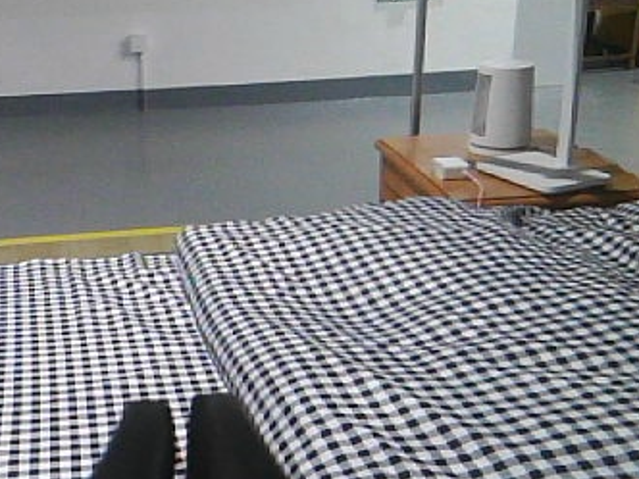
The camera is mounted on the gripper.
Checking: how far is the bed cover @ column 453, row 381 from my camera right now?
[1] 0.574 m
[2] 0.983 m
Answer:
[2]
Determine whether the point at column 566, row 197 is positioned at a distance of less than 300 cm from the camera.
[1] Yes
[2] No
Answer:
[1]
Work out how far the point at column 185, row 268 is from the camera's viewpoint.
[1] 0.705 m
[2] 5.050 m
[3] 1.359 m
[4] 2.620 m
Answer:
[3]
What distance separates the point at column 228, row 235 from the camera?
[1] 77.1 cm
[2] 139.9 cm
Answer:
[2]
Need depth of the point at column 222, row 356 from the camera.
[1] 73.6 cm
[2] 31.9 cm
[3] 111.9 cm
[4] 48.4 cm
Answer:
[3]
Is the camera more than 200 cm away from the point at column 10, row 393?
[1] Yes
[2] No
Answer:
[2]
